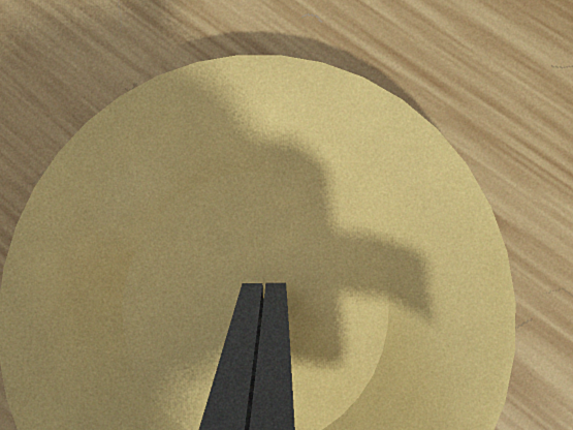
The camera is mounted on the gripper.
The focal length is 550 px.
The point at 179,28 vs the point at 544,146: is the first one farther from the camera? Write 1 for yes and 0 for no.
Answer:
1
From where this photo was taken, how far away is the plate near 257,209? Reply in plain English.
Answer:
18.0 cm from the camera.
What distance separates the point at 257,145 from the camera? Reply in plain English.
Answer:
Maybe 17.9 cm.
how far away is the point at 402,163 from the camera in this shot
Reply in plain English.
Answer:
I'd estimate 16.4 cm.
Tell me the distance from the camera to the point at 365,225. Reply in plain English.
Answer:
Estimated at 17.3 cm.
